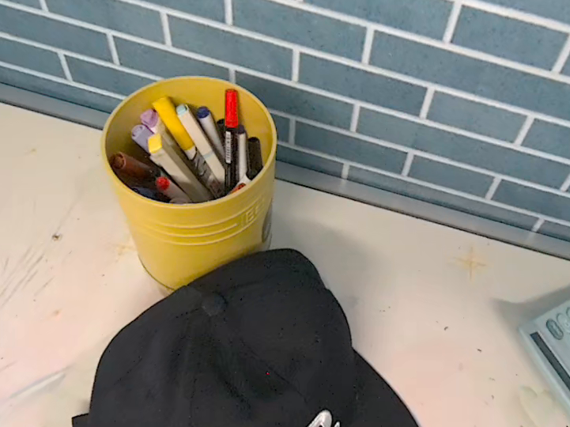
Moving sideways, through which edge could the marker at (169,160) leave the frame after the shorter trip: left or right? Answer: left
If a level laser beam moves upward across the image from its bottom, which of the yellow cup at (190,239) or the marker at (169,160) does it cross first? Answer: the yellow cup
If the robot kept only the right half of the image, would the marker at (169,160) still be visible? Answer: no
